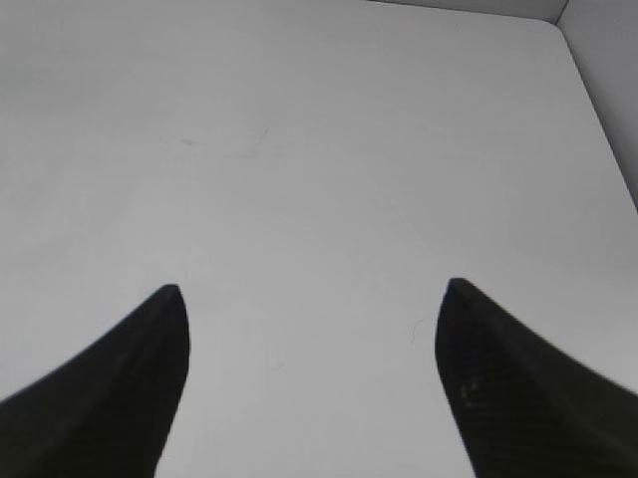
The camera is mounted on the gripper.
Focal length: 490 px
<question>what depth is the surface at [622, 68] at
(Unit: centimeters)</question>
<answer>49.1 cm.</answer>
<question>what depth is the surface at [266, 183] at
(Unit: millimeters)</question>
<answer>423 mm.</answer>
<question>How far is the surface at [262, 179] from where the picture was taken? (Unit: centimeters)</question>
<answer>42.6 cm.</answer>
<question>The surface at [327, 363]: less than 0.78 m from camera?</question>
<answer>Yes.</answer>
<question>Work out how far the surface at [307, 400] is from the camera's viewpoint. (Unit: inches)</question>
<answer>12.4 in.</answer>
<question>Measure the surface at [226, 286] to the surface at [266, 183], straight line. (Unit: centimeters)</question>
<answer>10.4 cm.</answer>
